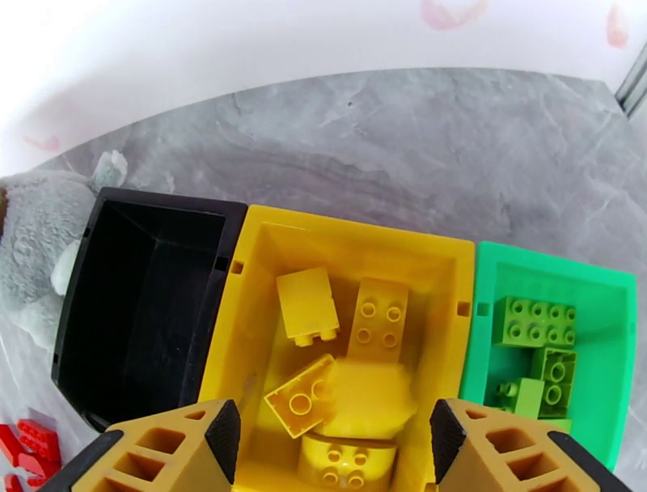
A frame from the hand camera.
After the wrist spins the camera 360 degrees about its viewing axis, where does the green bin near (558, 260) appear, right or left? right
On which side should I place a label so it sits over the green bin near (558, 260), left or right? right
